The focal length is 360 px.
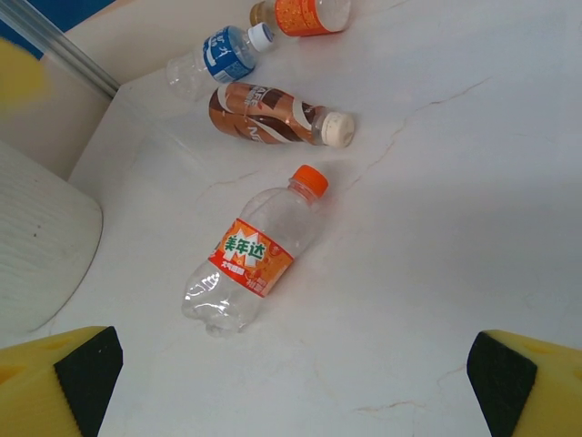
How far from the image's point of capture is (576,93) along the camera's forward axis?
0.254m

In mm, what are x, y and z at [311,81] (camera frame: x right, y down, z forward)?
(26, -162, 421)

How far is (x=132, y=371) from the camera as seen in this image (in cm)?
34.9

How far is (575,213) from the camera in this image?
21.9 cm

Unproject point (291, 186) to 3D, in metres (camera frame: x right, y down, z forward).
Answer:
(0.002, -0.028, 0.305)

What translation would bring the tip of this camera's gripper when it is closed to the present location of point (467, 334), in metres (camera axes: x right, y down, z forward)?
(0.109, 0.038, 0.125)

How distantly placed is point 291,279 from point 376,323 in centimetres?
8.3

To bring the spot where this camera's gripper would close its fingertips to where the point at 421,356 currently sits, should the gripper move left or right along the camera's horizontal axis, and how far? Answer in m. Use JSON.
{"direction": "right", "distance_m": 0.083}

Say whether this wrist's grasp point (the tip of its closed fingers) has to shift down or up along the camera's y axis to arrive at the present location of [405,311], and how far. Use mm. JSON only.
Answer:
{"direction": "down", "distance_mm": 30}

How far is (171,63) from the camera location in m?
0.508

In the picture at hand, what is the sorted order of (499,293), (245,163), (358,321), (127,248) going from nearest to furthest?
1. (499,293)
2. (358,321)
3. (245,163)
4. (127,248)

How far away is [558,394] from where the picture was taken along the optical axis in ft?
0.213

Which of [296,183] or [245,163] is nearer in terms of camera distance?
[296,183]

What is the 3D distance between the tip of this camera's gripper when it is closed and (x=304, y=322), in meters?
0.192

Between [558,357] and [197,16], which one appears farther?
[197,16]

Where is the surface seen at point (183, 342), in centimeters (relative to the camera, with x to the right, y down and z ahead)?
(-9.9, 11.6, 33.3)

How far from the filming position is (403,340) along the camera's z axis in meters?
0.236

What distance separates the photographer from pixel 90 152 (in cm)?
67.6

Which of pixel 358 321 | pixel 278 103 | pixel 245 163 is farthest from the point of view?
pixel 245 163

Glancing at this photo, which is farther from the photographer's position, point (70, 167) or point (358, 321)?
point (70, 167)

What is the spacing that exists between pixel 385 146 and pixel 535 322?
179 millimetres

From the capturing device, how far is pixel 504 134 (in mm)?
268

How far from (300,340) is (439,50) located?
0.296 m

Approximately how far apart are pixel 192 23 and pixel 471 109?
0.493 metres

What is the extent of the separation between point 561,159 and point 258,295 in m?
0.235

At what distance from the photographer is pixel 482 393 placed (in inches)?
3.50

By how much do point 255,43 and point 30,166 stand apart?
33.2 cm
